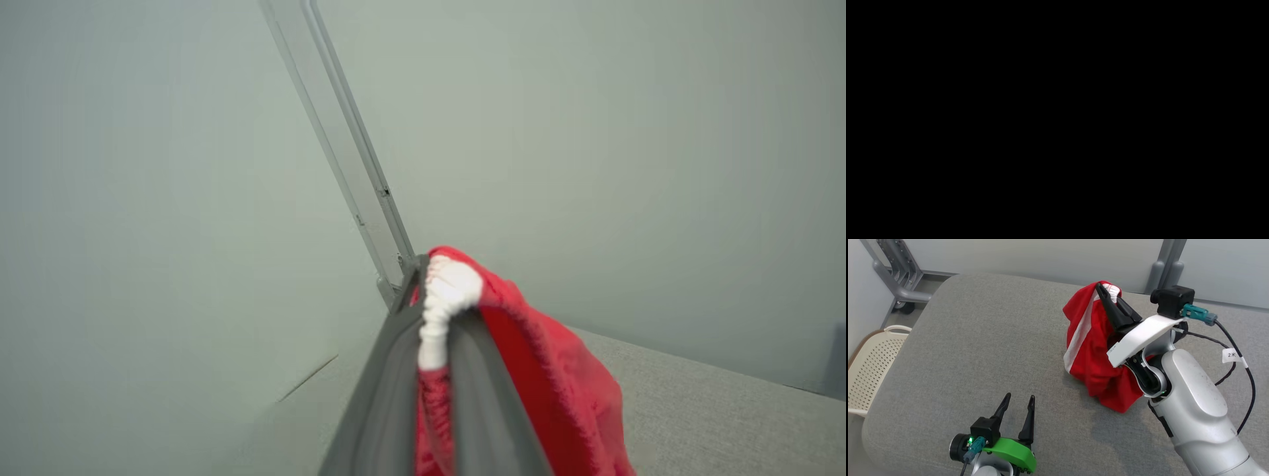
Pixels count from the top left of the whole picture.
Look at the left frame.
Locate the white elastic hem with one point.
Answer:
(450,291)

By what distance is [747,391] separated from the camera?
0.875 feet

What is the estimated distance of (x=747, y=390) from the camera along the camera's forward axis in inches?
10.54

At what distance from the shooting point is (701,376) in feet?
0.967
